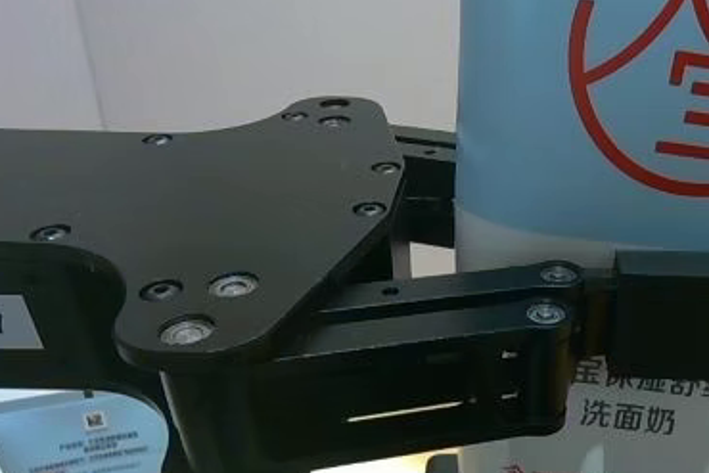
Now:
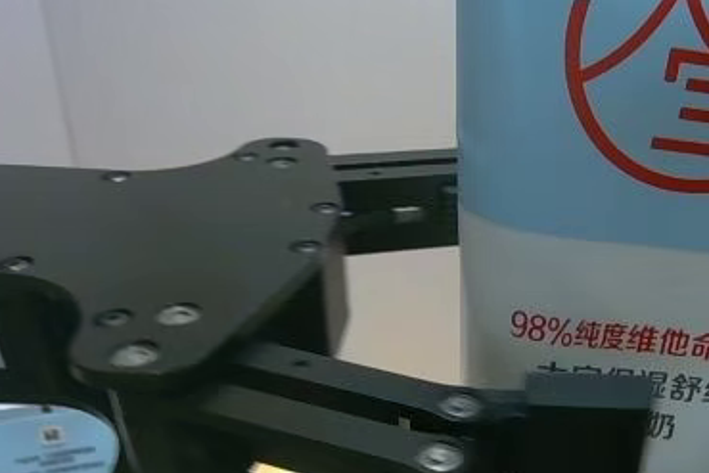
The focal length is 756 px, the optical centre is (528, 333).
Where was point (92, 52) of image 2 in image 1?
[121, 34]
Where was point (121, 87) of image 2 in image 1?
[150, 68]
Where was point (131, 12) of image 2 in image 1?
out of view
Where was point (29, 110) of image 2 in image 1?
[60, 94]
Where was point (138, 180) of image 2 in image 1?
[182, 143]
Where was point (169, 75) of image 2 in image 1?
[198, 54]
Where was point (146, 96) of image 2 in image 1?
[176, 77]
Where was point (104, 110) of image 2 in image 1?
[134, 92]
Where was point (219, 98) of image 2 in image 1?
[249, 76]
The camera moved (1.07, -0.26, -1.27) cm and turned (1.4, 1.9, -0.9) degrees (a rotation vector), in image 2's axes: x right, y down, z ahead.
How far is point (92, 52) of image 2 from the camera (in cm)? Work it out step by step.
Match in image 1: (121, 34)
Lens distortion: small
With the camera's turn undone = (121, 34) rotated by (-1.4, -1.9, 0.9) degrees = (97, 43)
Disparity in y = 43 - 52 = -9 px, too small to triangulate
Depth by eye ≈ 58.6 cm
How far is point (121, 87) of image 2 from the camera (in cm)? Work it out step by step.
Match in image 1: (150, 68)
Lens distortion: small
With the camera's turn undone = (150, 68) rotated by (-1.4, -1.9, 0.9) degrees = (126, 78)
Disparity in y = 78 - 87 = -9 px, too small to triangulate
Depth by eye ≈ 58.2 cm
